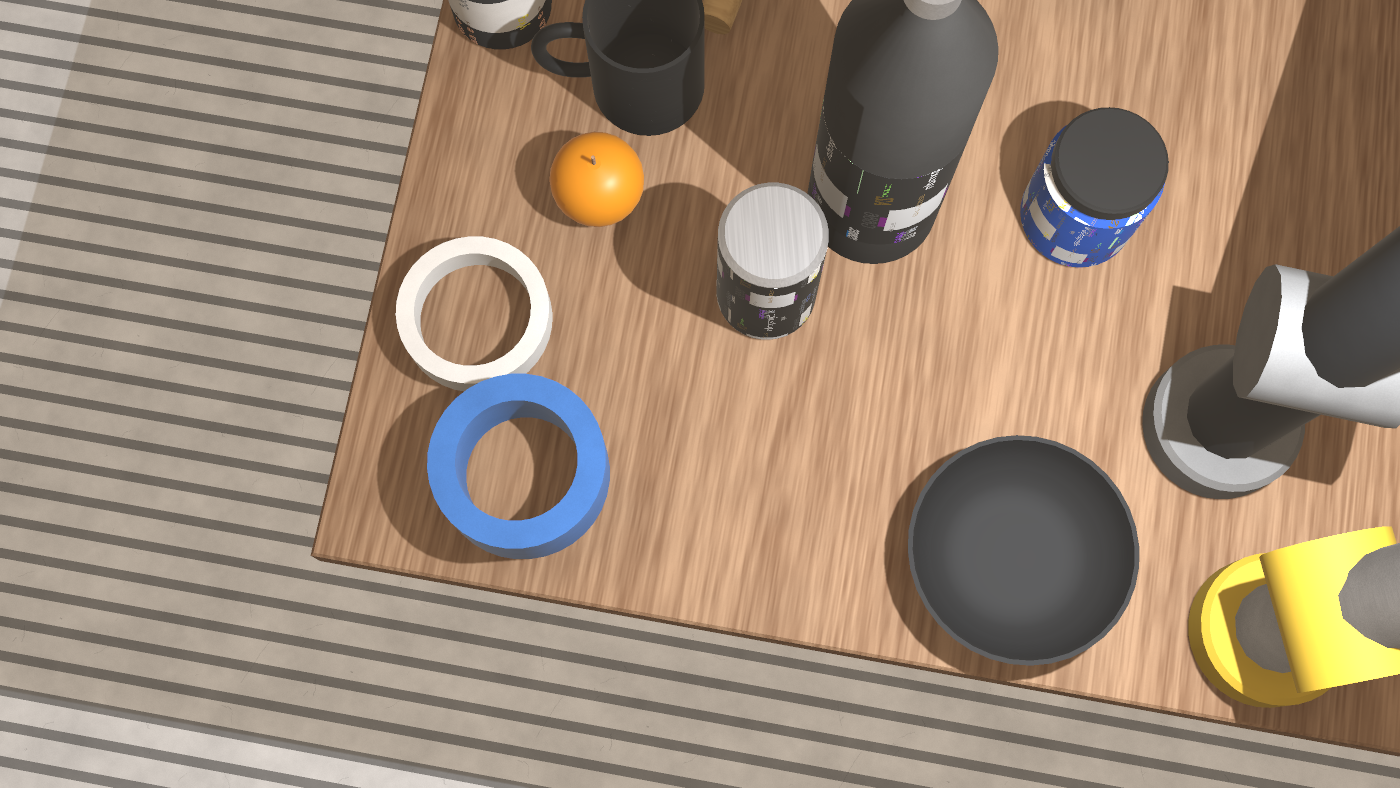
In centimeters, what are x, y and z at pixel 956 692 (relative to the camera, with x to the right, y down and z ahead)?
(26.0, 30.3, 162.6)

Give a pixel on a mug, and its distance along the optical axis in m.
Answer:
(641, 47), 1.105 m

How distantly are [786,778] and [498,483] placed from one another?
69.2 cm

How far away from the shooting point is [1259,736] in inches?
63.58

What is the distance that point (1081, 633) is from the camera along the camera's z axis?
0.990 m

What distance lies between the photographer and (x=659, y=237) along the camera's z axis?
1.077m

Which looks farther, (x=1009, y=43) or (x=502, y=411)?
(x=1009, y=43)

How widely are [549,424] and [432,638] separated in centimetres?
66.1

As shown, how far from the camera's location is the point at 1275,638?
91.9 centimetres

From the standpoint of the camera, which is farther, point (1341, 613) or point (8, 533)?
point (8, 533)

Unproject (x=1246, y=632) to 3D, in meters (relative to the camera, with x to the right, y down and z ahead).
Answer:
(0.327, 0.143, 0.960)

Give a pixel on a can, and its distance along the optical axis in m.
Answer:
(770, 259), 0.944 m

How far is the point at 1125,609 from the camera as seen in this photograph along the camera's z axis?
0.979 meters

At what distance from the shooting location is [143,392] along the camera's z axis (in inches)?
67.04

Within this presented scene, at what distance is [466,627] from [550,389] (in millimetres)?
700

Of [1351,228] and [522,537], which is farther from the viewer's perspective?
[1351,228]

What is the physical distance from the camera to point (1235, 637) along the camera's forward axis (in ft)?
3.208

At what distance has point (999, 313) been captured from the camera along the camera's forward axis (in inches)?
41.86

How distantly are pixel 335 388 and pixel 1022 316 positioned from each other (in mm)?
879
